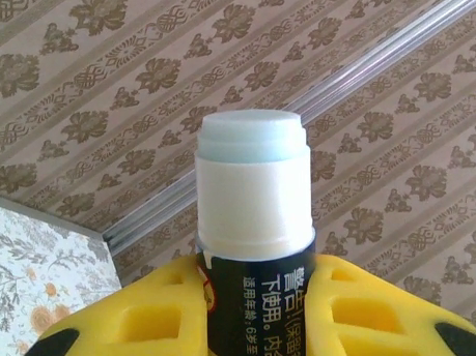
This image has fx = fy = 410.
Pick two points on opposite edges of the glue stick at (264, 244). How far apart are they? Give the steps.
True size ~ 2.3 cm
Opposite edges: (197, 246), (313, 244)
Size in pixels = sqrt((313 - 197)**2 + (246 - 244)**2) = 116 px
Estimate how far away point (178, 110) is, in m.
0.683
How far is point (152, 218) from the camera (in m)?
0.838
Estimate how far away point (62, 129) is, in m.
0.590
